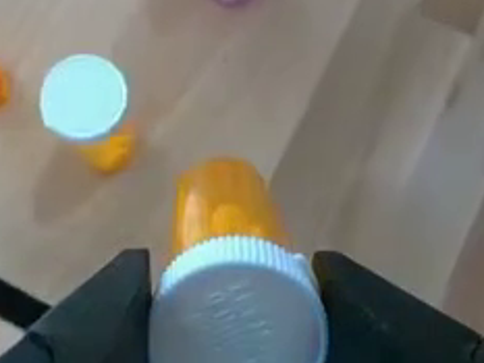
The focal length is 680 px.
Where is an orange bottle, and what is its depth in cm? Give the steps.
Position in the image: (229, 326)
Edge pixels: (156, 289), (316, 289)
Apparent span = 316 - 156 = 160 px
Real span: about 2.1 cm
Distance = focal length * real span / apparent span = 680 * 2.1 / 160 = 8.9 cm
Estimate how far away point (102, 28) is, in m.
0.270
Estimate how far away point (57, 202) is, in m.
0.258
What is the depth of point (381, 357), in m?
0.076
